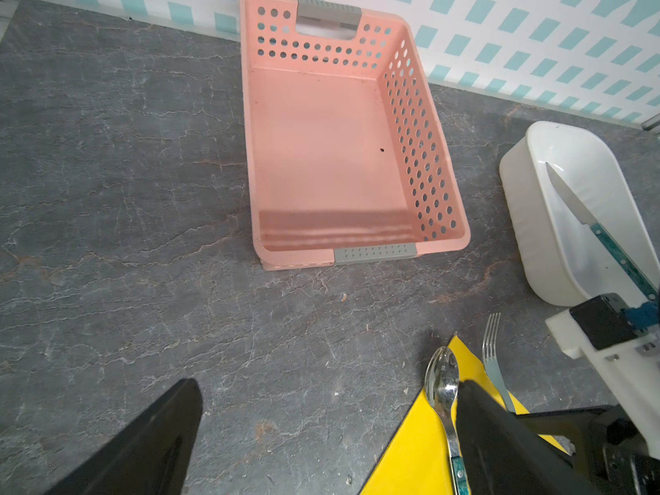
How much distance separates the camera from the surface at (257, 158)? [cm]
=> 33.1 cm
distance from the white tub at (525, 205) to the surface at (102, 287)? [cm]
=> 50.4 cm
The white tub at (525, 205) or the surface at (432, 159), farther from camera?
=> the white tub at (525, 205)
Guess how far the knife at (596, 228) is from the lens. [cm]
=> 39.5 cm
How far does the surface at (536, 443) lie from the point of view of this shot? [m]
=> 0.069 m
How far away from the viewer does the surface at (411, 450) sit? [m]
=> 0.283 m
